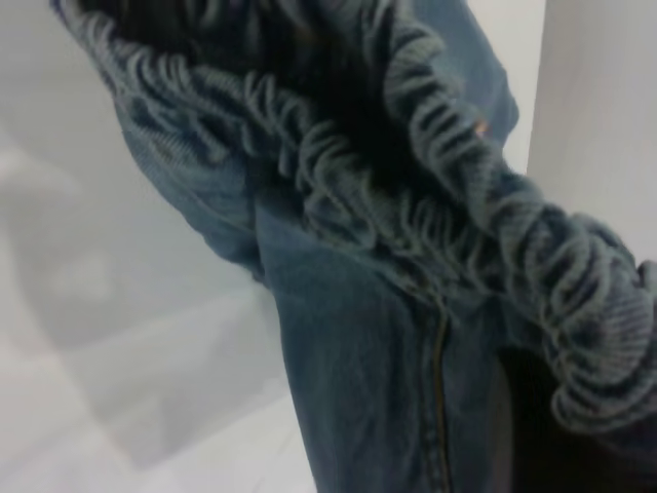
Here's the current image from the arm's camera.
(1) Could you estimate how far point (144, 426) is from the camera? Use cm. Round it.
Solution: 31 centimeters
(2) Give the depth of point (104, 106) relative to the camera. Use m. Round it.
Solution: 0.23 meters
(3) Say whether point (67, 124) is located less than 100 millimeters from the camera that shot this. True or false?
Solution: false
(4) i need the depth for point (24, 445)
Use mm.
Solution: 264 millimeters
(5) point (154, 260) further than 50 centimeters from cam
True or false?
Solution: false
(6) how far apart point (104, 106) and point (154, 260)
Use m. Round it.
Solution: 0.07 meters
